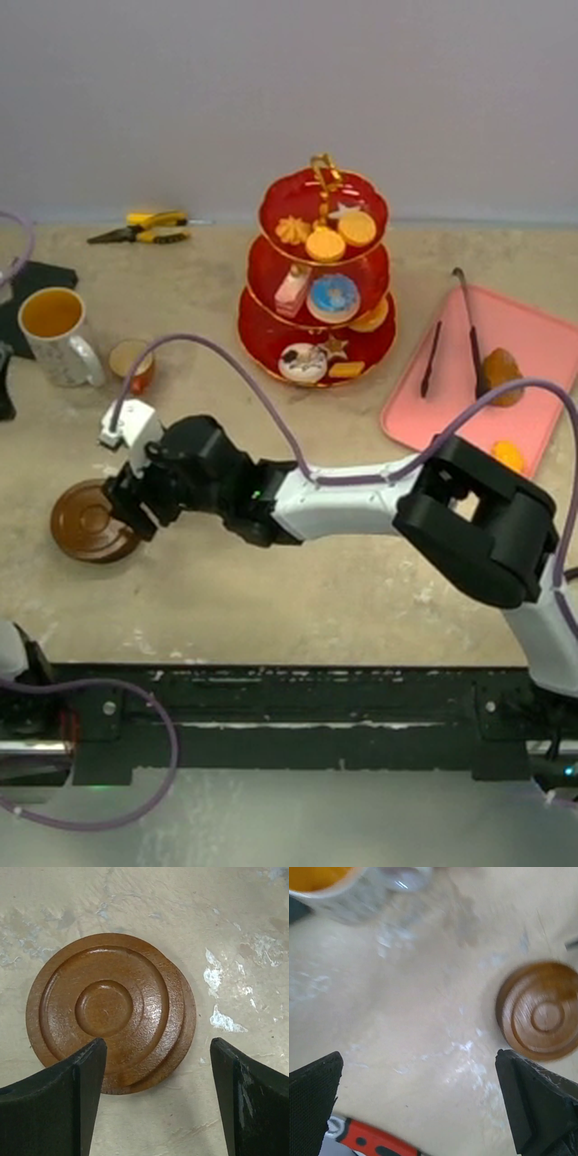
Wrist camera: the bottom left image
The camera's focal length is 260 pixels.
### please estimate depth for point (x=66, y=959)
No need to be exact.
19 cm

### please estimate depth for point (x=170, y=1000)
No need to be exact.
18 cm

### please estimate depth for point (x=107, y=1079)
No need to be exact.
17 cm

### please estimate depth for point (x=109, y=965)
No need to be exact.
19 cm

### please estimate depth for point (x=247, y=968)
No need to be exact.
21 cm

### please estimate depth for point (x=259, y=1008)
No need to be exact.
20 cm

